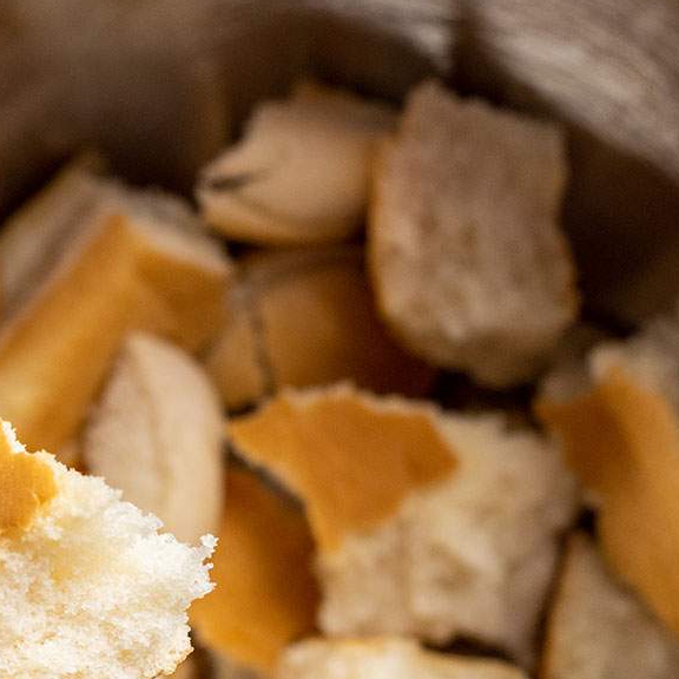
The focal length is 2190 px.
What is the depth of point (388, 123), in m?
0.332
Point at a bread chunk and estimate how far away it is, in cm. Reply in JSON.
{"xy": [473, 238], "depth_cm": 32.4}
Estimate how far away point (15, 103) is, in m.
0.326
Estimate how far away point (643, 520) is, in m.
0.312
